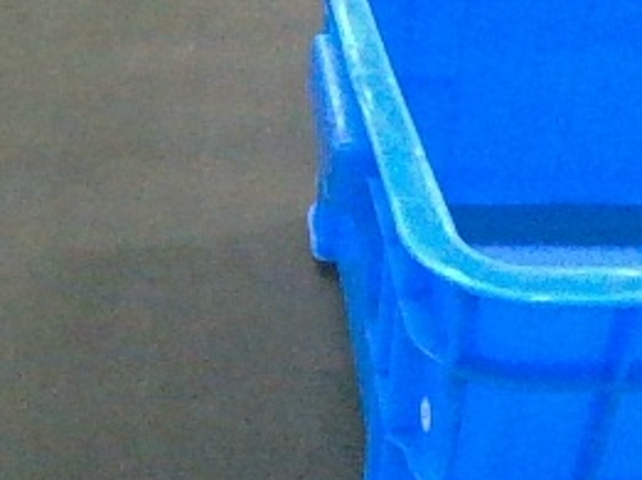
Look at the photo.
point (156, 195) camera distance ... 63 cm.
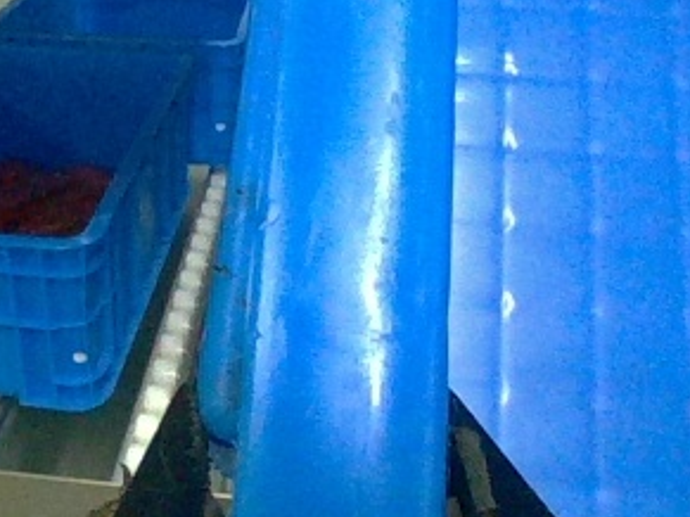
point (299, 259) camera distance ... 8 cm.
